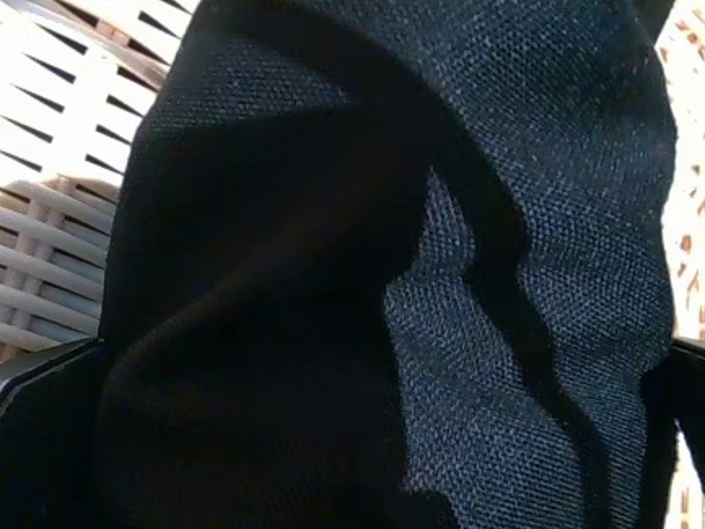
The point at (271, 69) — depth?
7.5 centimetres.

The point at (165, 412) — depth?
8.2 centimetres.

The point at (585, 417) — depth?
8.4 centimetres.

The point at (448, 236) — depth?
7.4 centimetres.

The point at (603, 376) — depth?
8.6 centimetres.

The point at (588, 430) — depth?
8.4 centimetres.

